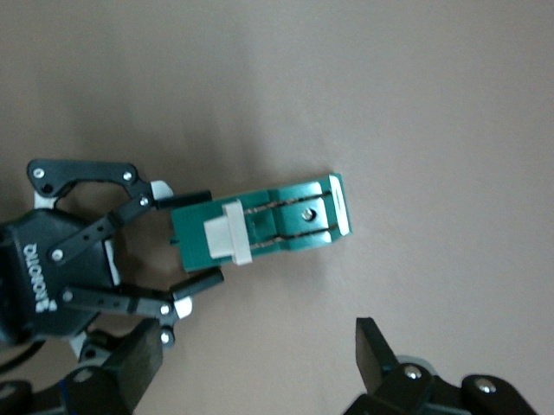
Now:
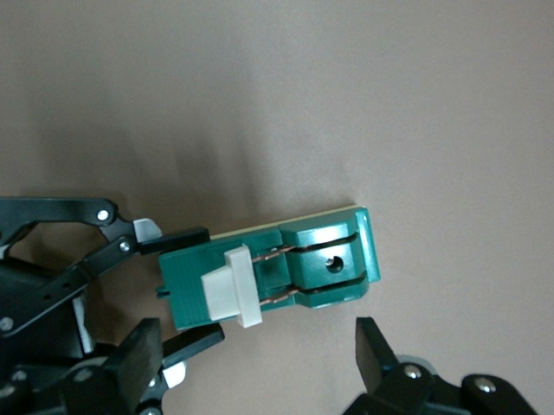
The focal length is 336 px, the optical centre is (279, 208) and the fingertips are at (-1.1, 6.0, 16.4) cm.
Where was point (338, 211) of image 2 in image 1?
[318, 177]
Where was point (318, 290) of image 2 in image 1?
[297, 236]
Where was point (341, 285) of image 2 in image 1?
[315, 233]
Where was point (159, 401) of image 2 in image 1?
[171, 328]
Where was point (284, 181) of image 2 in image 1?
[273, 152]
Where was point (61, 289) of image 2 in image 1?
[96, 231]
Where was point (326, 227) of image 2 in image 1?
[303, 185]
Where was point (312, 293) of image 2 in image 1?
[292, 239]
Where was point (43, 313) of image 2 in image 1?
[84, 249]
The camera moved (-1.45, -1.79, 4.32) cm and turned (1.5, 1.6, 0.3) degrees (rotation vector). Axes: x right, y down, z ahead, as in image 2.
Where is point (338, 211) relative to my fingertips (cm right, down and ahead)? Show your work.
In image 1: (318, 177)
Lens distortion: small
With the camera's turn undone = (318, 177) rotated by (-1.5, -1.6, -0.3) degrees = (308, 186)
Disparity in x = 308 − 338 = -30 px
Pixels from centre = 308 − 279 = 29 px
Depth = (focal length × move right − pixels from centre × move ahead) / disparity = (336 × (-1.45) − 29 × 4.32) / (-30) = (-487.2 − 125.28) / (-30) = -612.48 / (-30) = 20.4 cm
Right of the camera = (x − centre x) × depth / focal length = (338 − 279) × 20.4 / 336 = 3.6 cm
Down from the camera = (y − centre y) × depth / focal length = (211 − 208) × 20.4 / 336 = 0.2 cm
Offset = (right, down, depth) − fingertips = (3.6, 0.2, 20.4) − (-1.1, 6.0, 16.4) = (4.7, -5.8, 4.0) cm
If I closed now, would that point be between the fingertips? no
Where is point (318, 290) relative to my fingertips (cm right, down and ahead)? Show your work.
In image 1: (297, 236)
Lens distortion: small
With the camera's turn undone = (297, 236) rotated by (-1.5, -1.6, -0.3) degrees = (288, 245)
Disparity in y = 245 − 290 = -45 px
Pixels from centre = 245 − 208 = 37 px
Depth = (focal length × move down − pixels from centre × move ahead) / disparity = (336 × (-1.79) − 37 × 4.32) / (-45) = (-601.44 − 159.84) / (-45) = -761.28 / (-45) = 16.9 cm
Right of the camera = (x − centre x) × depth / focal length = (318 − 279) × 16.9 / 336 = 2.0 cm
Down from the camera = (y − centre y) × depth / focal length = (290 − 208) × 16.9 / 336 = 4.1 cm
Offset = (right, down, depth) − fingertips = (2.0, 4.1, 16.9) − (-1.1, 6.0, 16.4) = (3.1, -1.9, 0.5) cm
If I closed now, would that point be between the fingertips? maybe
